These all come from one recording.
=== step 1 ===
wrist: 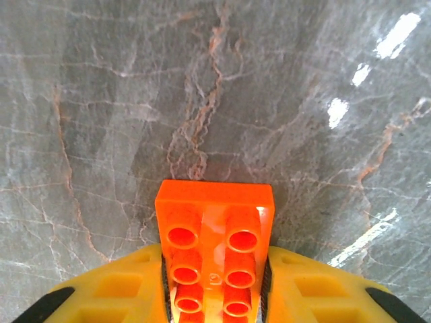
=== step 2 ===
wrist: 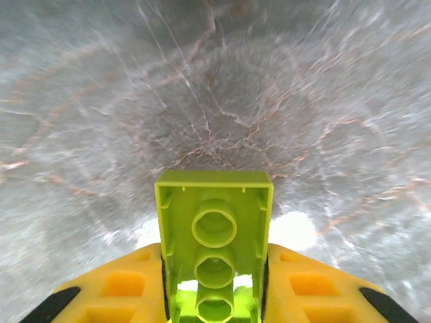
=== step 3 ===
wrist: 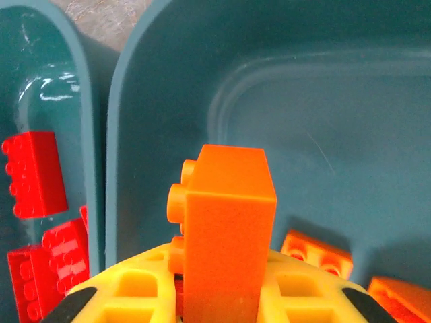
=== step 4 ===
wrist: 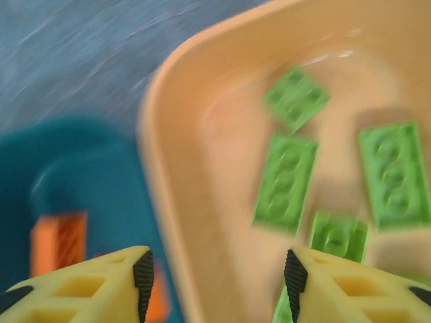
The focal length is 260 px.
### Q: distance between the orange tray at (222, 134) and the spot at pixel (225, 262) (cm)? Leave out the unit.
9.2

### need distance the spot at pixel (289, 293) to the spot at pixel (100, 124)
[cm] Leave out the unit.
13.1

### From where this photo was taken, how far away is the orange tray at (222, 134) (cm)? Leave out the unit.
19.5

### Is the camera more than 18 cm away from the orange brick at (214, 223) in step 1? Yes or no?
no

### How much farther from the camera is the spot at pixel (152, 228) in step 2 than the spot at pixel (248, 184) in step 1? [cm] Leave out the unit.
4.1

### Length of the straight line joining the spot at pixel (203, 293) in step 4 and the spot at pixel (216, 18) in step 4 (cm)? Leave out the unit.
19.3

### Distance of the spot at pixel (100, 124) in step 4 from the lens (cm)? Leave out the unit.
15.4

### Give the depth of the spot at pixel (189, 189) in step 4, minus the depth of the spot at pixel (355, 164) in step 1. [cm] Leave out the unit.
9.8

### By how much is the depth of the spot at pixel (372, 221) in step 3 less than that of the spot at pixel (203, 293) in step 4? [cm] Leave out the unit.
2.6

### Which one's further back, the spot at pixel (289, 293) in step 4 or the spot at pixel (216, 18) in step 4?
spot at pixel (216, 18) in step 4

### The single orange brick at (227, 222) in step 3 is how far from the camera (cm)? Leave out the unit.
5.7

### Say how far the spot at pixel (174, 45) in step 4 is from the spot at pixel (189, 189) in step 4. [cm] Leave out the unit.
12.1

